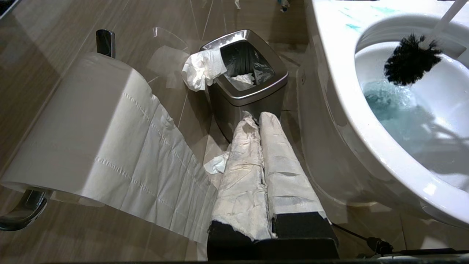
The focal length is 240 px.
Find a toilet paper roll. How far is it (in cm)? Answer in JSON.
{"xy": [92, 128], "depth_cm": 16.6}
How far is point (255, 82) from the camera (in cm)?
75.0
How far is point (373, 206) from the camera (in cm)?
77.1
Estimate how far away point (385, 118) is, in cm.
60.4
